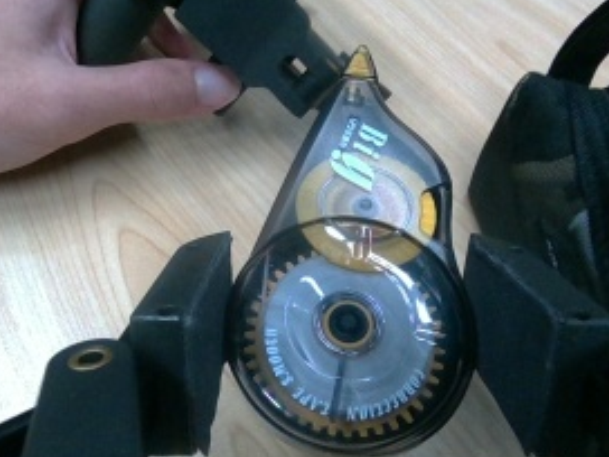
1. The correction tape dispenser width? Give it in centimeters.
around 4.3cm
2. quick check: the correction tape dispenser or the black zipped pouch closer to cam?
the correction tape dispenser
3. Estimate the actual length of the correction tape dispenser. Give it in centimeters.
around 6.7cm
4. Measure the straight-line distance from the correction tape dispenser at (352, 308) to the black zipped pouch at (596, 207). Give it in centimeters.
around 7.8cm
